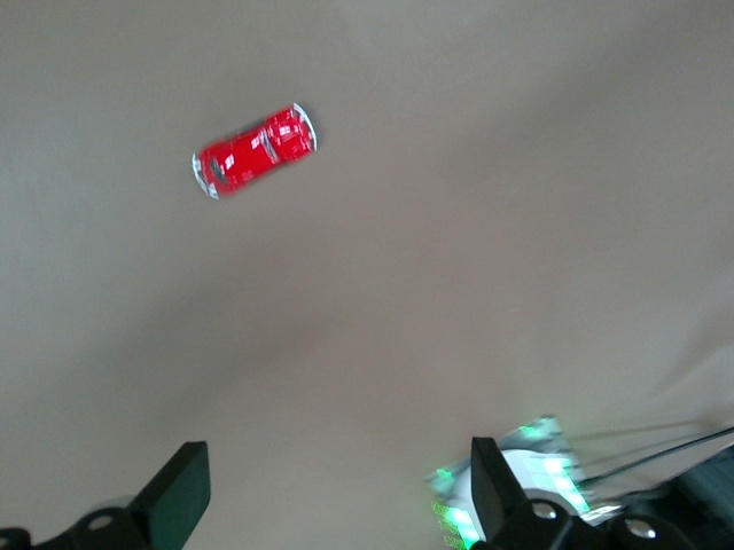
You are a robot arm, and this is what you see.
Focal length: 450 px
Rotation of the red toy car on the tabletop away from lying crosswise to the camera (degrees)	25 degrees
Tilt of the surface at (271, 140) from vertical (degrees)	87 degrees
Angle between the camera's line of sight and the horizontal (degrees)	67 degrees
